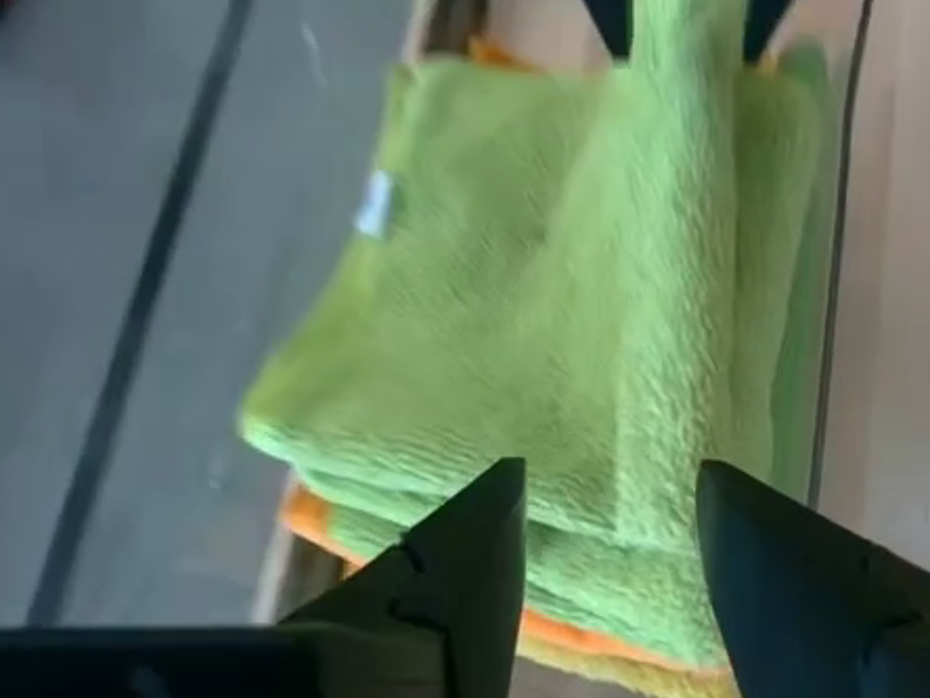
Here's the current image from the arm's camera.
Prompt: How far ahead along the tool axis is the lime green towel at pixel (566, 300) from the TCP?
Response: 9.3 cm

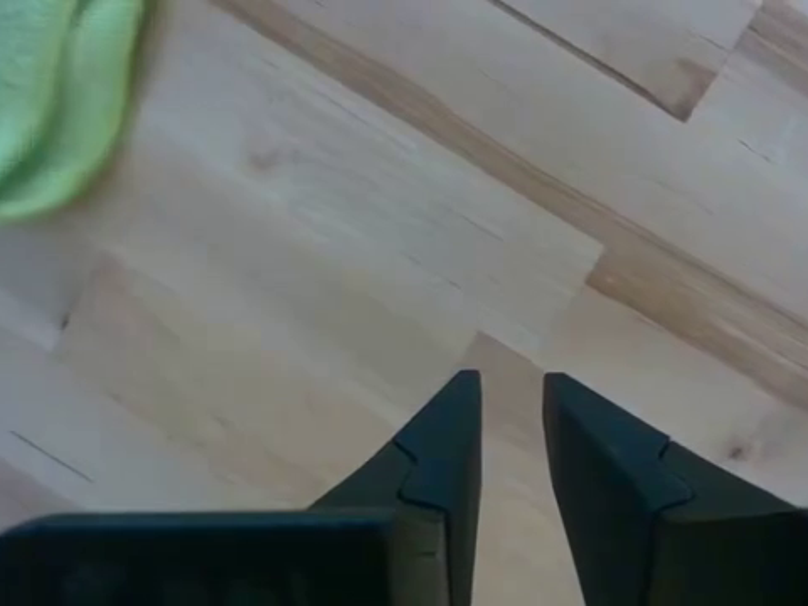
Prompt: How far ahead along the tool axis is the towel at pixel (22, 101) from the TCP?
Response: 9.2 cm

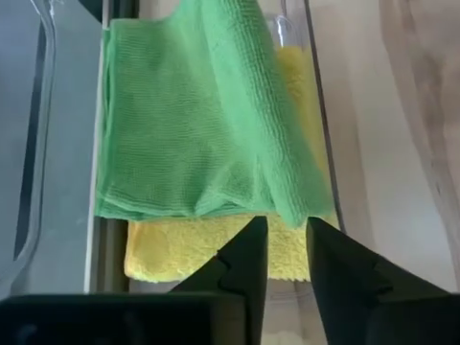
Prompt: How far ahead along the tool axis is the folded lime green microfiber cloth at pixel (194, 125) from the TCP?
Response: 12.3 cm

